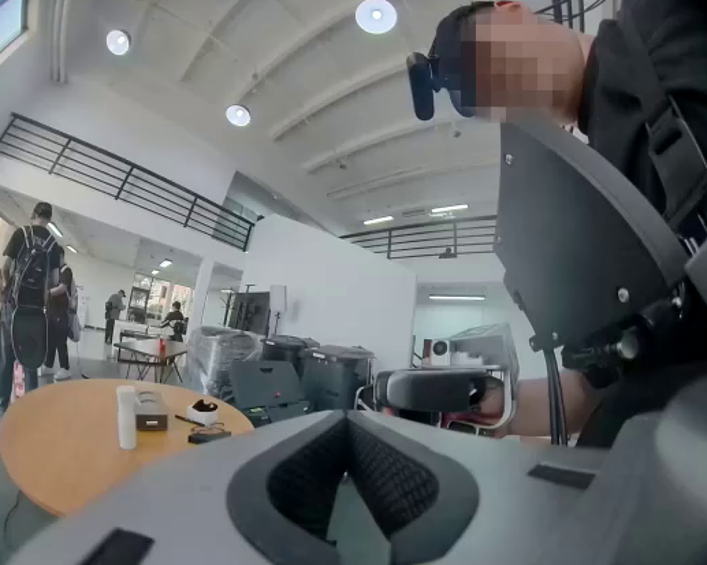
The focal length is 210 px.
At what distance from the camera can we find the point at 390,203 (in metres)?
9.300

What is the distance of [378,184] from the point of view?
8028mm

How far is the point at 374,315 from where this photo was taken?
333.7cm

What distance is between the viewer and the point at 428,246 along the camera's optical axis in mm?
5742

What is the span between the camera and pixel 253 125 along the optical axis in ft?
19.735

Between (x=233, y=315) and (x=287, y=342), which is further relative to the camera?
(x=233, y=315)

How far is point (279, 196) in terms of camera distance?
753.1 centimetres

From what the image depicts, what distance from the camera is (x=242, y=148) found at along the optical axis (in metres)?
5.954

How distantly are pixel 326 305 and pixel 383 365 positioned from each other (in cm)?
157.8

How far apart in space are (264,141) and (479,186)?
828.6cm

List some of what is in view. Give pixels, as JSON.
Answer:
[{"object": "bottle", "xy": [126, 416]}]

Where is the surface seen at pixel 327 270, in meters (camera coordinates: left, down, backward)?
(0.519, -0.251, -4.105)

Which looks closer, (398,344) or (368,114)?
(398,344)

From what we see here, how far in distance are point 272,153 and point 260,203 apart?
103.60 inches

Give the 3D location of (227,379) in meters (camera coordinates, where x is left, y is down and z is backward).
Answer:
(1.342, 1.015, -1.827)

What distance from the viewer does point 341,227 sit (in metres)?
10.237

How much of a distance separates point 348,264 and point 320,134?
5674 millimetres

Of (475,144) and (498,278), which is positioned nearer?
(498,278)
